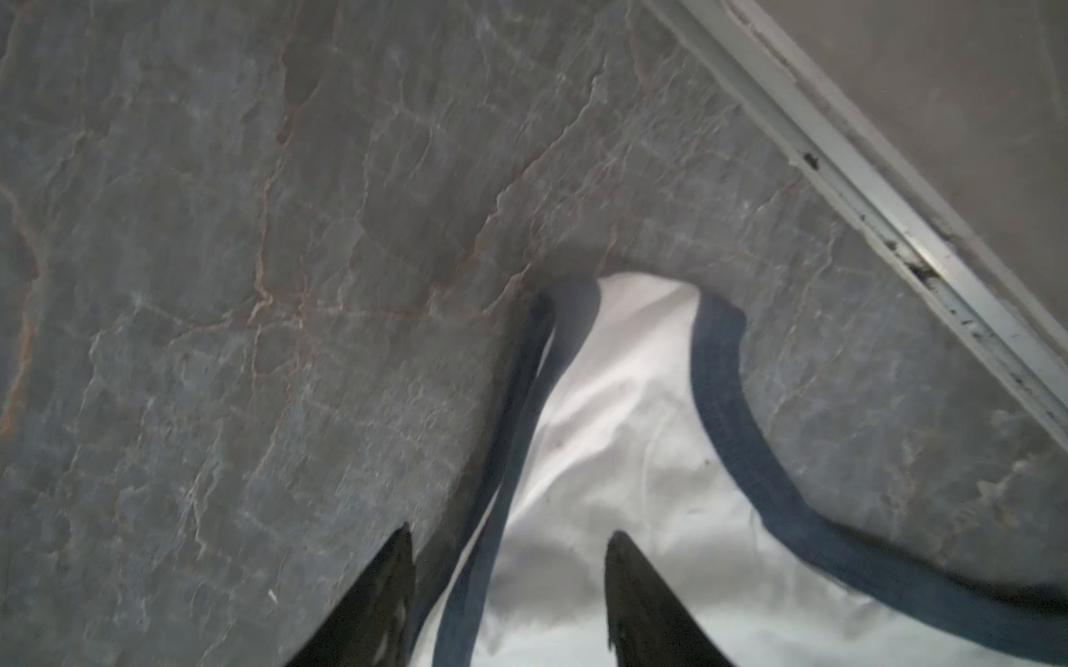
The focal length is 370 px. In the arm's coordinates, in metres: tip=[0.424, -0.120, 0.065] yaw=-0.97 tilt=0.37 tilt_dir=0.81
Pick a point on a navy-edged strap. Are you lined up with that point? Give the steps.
Navy-edged strap: at (951, 607)
Where the gripper would land: (517, 462)
Gap right in the image ≈ 0.165 m
Gap up in the image ≈ -0.050 m
Image right, in the arm's axes = (cos(yaw), sin(yaw)) = (cos(-0.97), sin(-0.97)) = (0.565, -0.825)
Image up, in the arm's axes = (-sin(yaw), cos(yaw)) = (0.825, 0.565)
Move = gap right × image right + gap up × image up = 0.165 × (0.565, -0.825) + (-0.050) × (0.825, 0.565) = (0.052, -0.164) m
Target = tip + move = (0.424, -0.120) + (0.052, -0.164) = (0.476, -0.284) m
Length of the move = √(0.052² + (-0.164)²) = 0.172 m
Lined up (within 0.02 m)? 0.172 ≥ 0.02, so no
